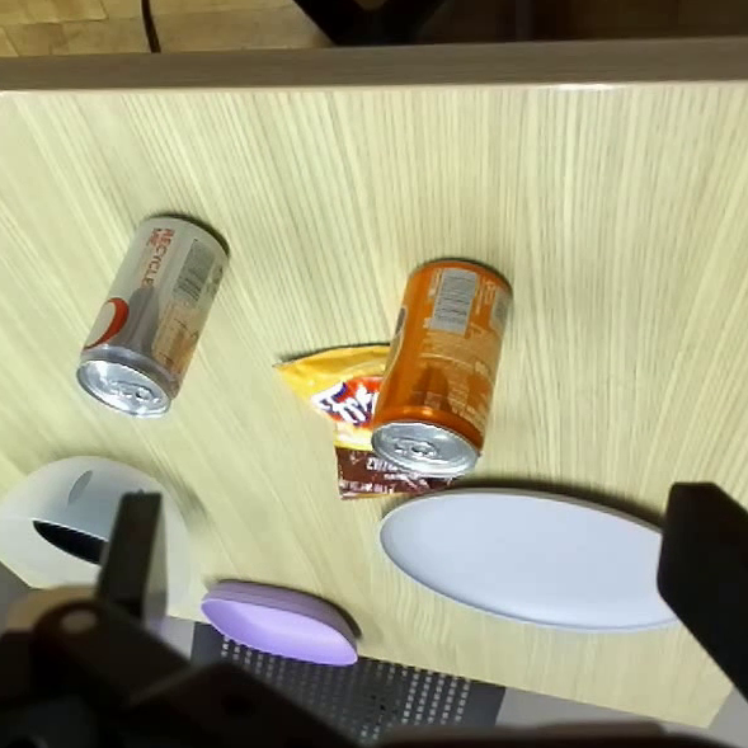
Question: Suppose the image is rotated so its left edge becomes the top edge. Would the silver can near x=160, y=299 be above or below the orange soda can near x=431, y=413?
Answer: above

Question: Suppose the picture is shown in a mirror. Does the silver can near x=160, y=299 then appear on the right?
Answer: yes

Question: To tow the plate near x=539, y=555 toward the nearer side edge of the picture, do you pull it right?
Answer: yes

Question: Which side of the plate near x=539, y=555 do I nudge, right or left, so it ends up farther from the middle of the image?
Answer: left

